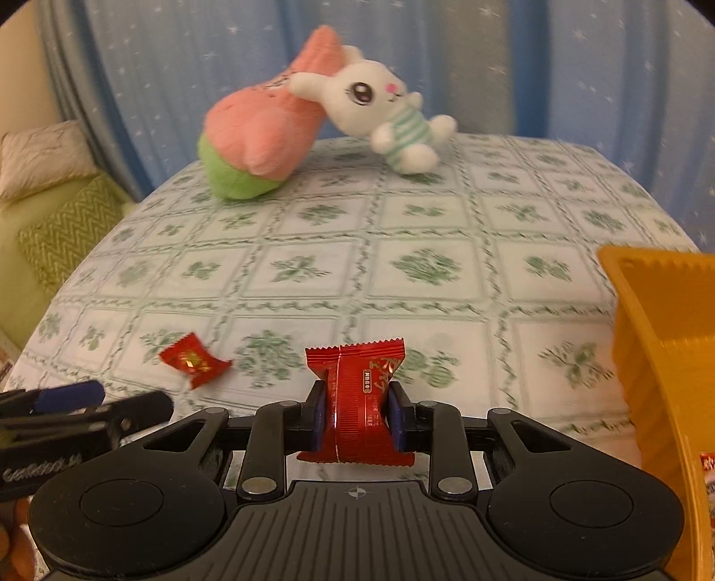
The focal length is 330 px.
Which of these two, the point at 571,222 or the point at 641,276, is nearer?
the point at 641,276

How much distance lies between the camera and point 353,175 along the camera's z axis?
0.385 meters

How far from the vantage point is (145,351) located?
0.744ft

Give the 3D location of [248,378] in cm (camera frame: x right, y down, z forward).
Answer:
(-6.8, 4.3, 20.0)

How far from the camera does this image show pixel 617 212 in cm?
28.0

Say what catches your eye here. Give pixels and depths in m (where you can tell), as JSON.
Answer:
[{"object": "red wrapped snack", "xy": [357, 394], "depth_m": 0.126}, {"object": "packet", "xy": [709, 473]}, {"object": "orange basket", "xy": [647, 339]}]

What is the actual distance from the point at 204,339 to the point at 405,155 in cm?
27.5

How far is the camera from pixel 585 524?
3.9 centimetres

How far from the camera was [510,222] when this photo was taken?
27.8 centimetres

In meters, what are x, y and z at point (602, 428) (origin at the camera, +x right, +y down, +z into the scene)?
(0.138, 0.066, 0.141)

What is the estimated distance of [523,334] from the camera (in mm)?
194

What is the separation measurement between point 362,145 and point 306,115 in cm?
15.9

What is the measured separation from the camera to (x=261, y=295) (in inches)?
9.89

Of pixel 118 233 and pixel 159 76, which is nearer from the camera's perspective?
pixel 118 233

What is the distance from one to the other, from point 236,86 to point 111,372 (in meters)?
0.725

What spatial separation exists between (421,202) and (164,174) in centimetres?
106.1

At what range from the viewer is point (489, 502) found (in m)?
0.050

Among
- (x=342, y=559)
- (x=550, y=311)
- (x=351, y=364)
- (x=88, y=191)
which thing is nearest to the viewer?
(x=342, y=559)
